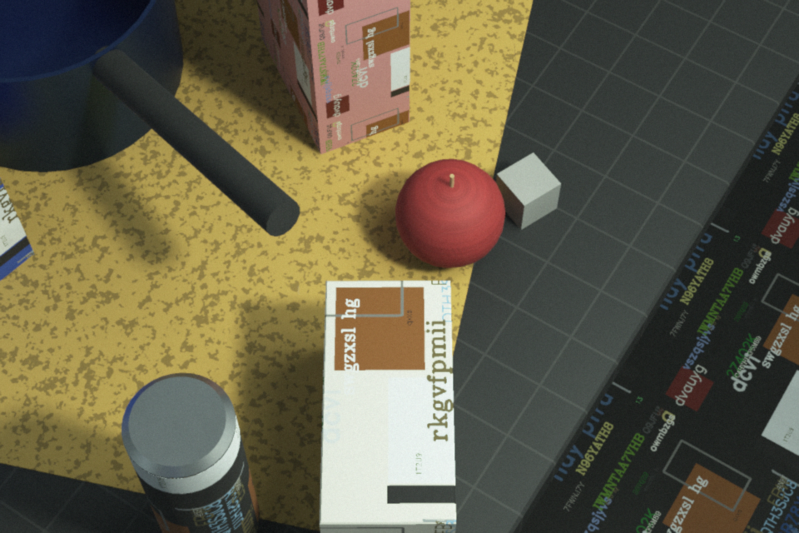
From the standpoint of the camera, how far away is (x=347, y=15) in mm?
783

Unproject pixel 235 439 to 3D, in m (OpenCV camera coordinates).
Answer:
(-0.076, 0.081, 0.657)

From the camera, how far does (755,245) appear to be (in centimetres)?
194.5

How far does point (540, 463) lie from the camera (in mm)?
782

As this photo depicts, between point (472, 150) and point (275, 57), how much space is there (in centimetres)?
14.3

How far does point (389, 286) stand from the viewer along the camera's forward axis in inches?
29.43

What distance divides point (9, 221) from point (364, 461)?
265mm

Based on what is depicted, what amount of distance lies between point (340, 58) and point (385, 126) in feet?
0.284

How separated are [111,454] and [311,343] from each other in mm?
129

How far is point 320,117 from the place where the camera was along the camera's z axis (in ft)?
2.795

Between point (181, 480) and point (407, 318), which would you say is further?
point (407, 318)

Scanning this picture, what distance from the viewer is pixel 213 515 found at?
0.690 metres

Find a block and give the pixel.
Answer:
[528, 191]

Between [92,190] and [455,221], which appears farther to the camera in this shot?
[92,190]

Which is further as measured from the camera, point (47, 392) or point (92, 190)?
point (92, 190)

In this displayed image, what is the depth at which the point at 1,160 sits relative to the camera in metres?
0.873

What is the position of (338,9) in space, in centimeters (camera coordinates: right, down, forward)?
(-3.4, -14.2, 77.5)

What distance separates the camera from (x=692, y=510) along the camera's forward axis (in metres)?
1.753
